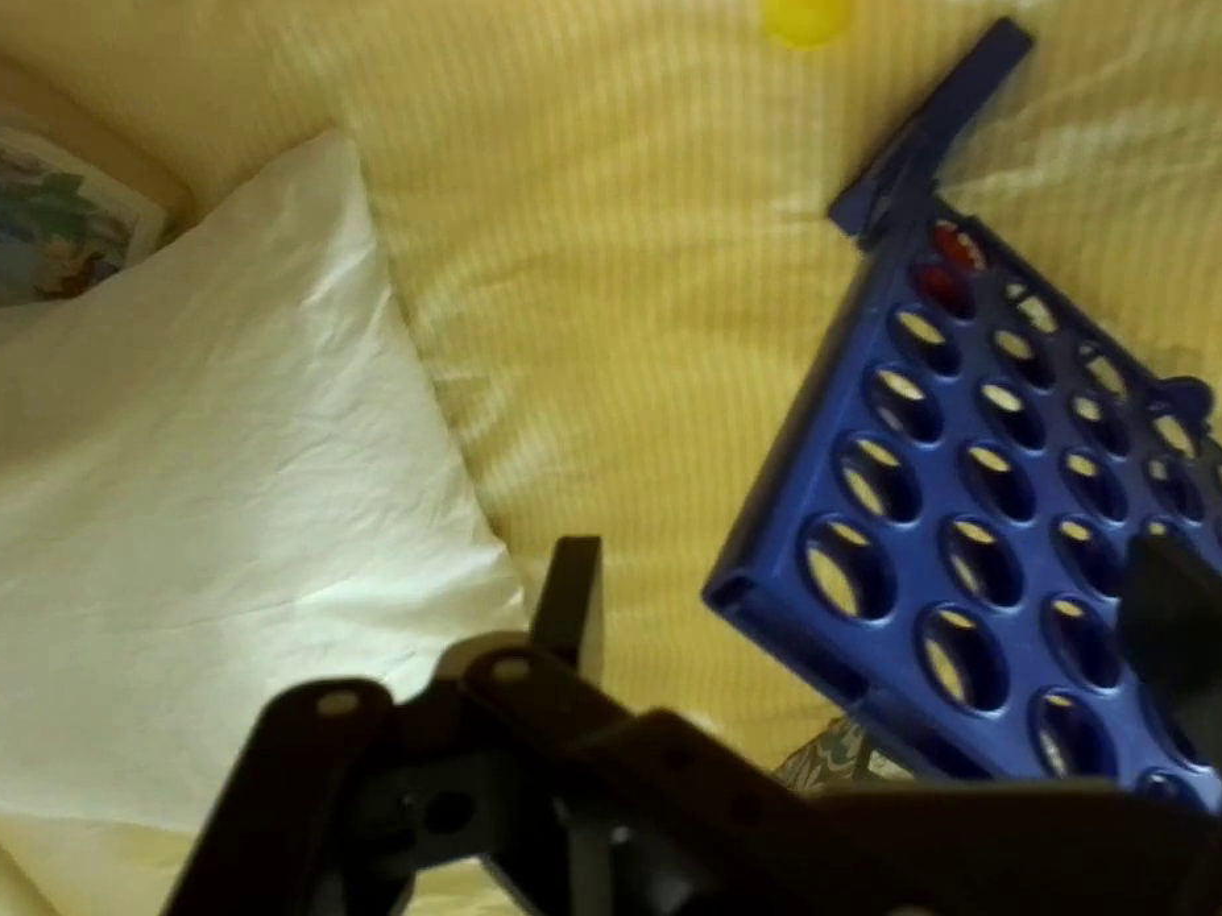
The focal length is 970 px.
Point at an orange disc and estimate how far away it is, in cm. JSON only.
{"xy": [943, 289], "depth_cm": 31.0}
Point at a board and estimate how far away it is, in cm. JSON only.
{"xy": [931, 494], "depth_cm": 24.7}
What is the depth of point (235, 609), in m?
0.423
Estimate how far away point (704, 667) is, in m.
0.559
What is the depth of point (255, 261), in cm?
41.1
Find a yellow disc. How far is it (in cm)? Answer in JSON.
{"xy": [808, 4], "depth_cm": 34.5}
